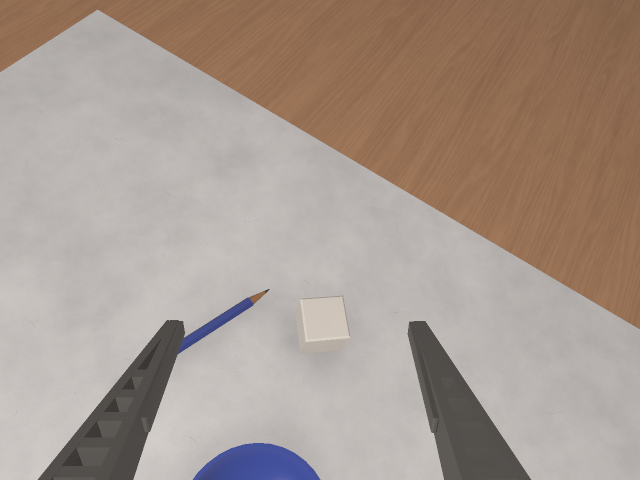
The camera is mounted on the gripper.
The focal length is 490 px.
Of the two, the surface at column 493, row 1 and the pencil at column 220, row 321, the one nearest the camera is the pencil at column 220, row 321.
The surface at column 215, row 441 appears at a camera distance of 374 millimetres.
The Euclidean distance from the pencil at column 220, row 321 to the surface at column 559, row 49 measures 1830 millimetres.
Between the surface at column 3, row 304 and the surface at column 28, row 46, the one lying at greater depth is the surface at column 28, row 46.
The surface at column 360, row 423 sits 397 millimetres from the camera.
Of the surface at column 582, row 259 and the surface at column 559, row 49, the one with the larger depth is the surface at column 559, row 49.
Going straight from the surface at column 28, row 46 to the surface at column 3, row 304 covers 1286 millimetres.
